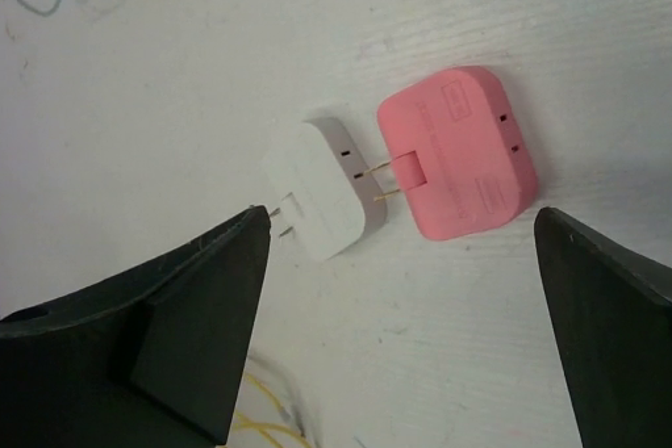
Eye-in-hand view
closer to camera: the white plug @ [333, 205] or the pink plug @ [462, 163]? The pink plug
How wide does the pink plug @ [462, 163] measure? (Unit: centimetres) 5.7 centimetres
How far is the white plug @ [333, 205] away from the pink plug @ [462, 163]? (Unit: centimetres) 7.7 centimetres
